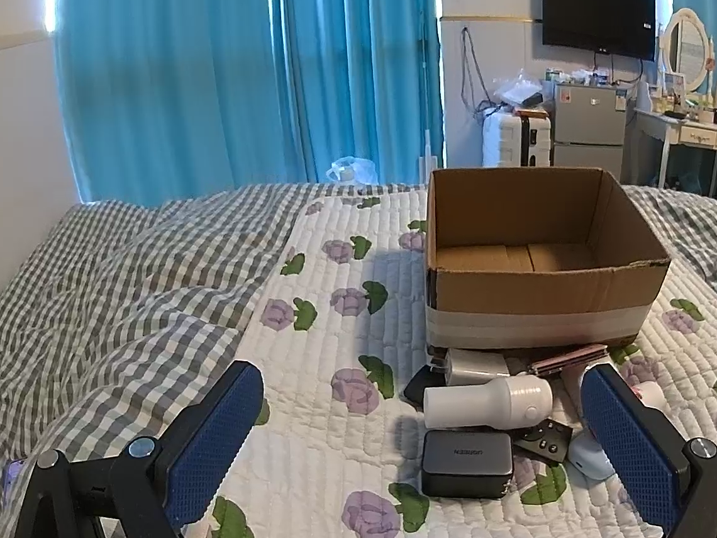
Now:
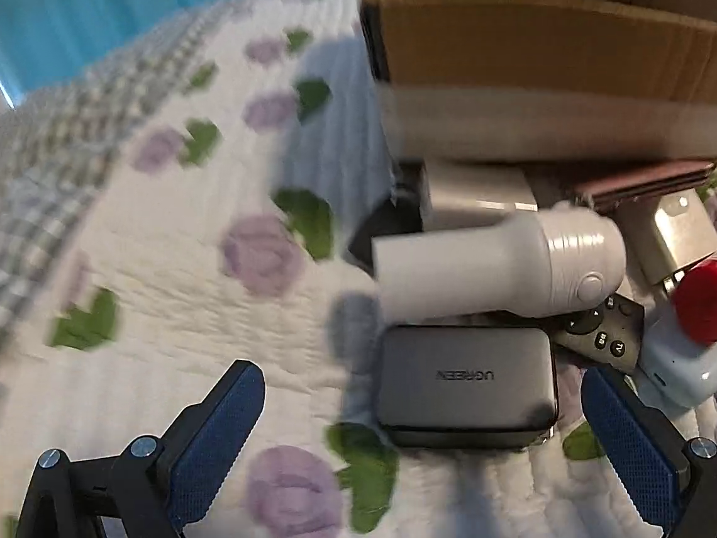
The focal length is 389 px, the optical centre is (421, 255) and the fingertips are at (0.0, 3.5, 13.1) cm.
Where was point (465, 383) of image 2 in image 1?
[468, 455]
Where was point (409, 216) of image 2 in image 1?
[438, 378]
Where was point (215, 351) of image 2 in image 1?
[326, 439]
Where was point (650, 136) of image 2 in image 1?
[577, 332]
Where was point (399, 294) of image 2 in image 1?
[435, 417]
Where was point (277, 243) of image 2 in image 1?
[364, 385]
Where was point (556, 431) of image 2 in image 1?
[516, 490]
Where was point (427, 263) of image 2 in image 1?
[449, 402]
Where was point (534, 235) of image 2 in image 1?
[504, 388]
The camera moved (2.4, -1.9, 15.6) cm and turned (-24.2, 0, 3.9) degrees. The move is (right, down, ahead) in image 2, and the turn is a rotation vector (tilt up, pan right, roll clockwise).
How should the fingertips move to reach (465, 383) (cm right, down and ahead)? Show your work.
In image 1: (468, 455)
Lens distortion: too large to triangulate
Depth by eye ≈ 12.9 cm
Right of the camera ≈ 1.6 cm
Down from the camera ≈ 4.4 cm
From the fingertips = (right, down, depth) - fingertips = (1.6, 4.4, 12.9) - (0.0, 3.5, 13.1) = (1.6, 0.9, -0.2) cm
Between the fingers? yes
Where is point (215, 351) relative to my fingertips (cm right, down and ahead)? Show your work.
In image 1: (326, 439)
Lens distortion: too large to triangulate
Depth by eye ≈ 15.2 cm
Right of the camera ≈ -9.2 cm
Down from the camera ≈ 4.3 cm
From the fingertips = (right, down, depth) - fingertips = (-9.2, 4.3, 15.2) - (0.0, 3.5, 13.1) = (-9.2, 0.8, 2.1) cm
Between the fingers? no
